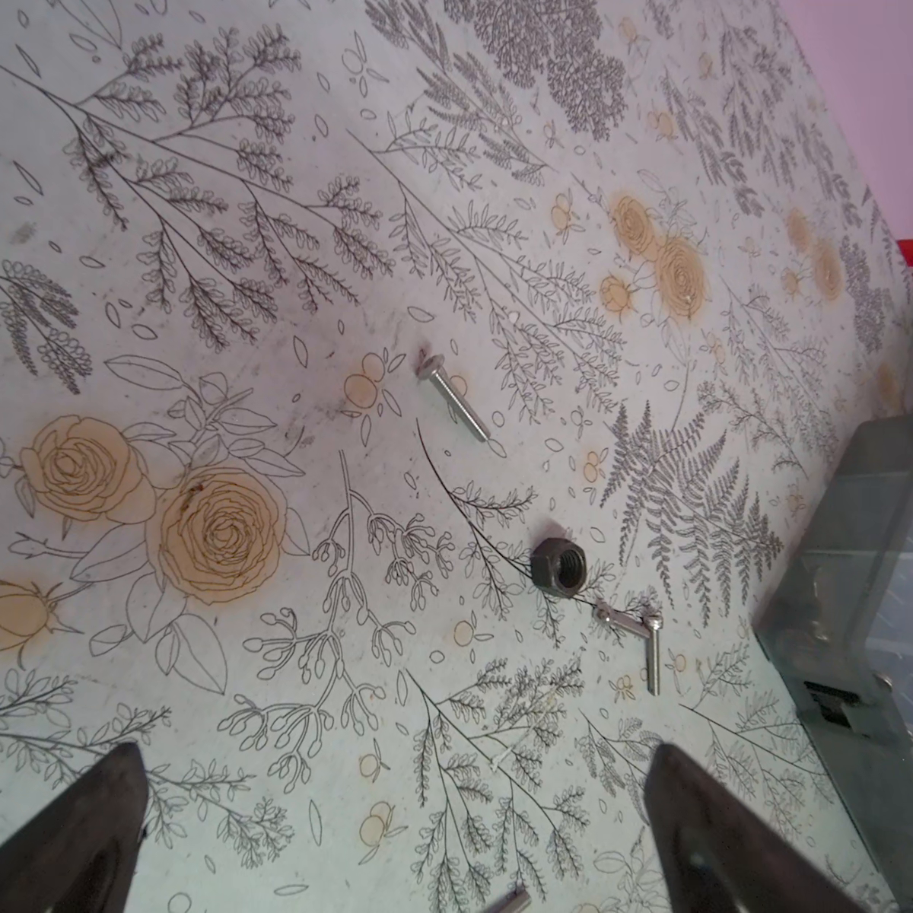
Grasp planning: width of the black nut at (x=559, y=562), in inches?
Somewhere near 1.0 inches.
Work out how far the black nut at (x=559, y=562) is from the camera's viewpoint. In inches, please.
Depth: 8.6 inches.
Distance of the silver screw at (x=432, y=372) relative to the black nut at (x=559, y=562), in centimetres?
Just about 9.4 centimetres.
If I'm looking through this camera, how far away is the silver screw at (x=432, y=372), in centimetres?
Approximately 18.8 centimetres.
